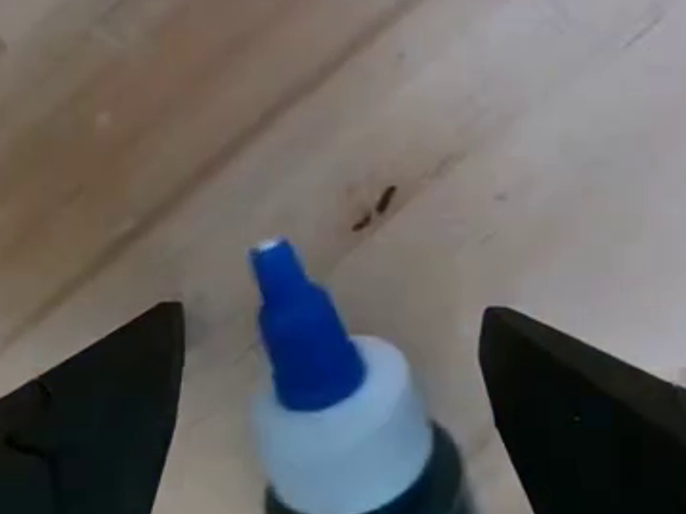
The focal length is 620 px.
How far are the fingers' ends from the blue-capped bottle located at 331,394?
0.014 meters
